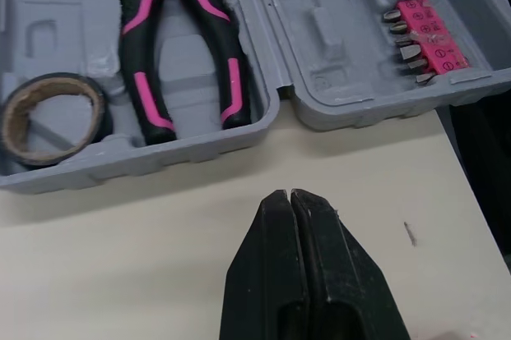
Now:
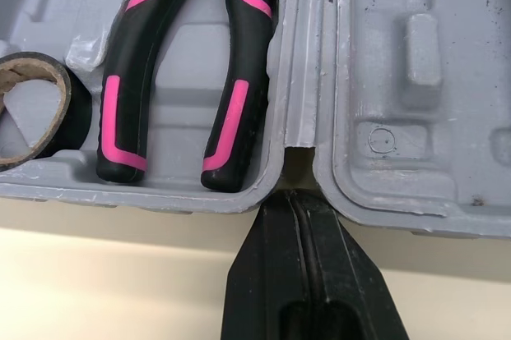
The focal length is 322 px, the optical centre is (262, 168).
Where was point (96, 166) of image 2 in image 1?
on the gripper
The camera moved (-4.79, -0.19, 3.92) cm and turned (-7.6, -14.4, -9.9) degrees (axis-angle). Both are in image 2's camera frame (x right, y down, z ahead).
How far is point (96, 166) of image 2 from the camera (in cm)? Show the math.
Same point in image 1: it moves with the camera, so can't triangulate
Depth ~ 9.4 cm
